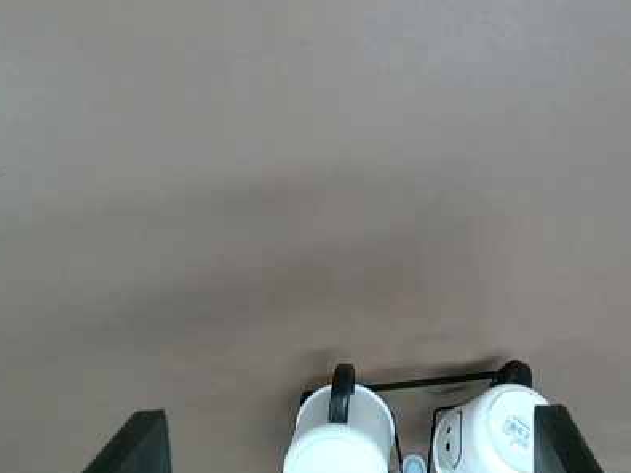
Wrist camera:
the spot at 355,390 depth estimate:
572 millimetres.
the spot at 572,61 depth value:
552 millimetres.
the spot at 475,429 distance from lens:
502 millimetres.
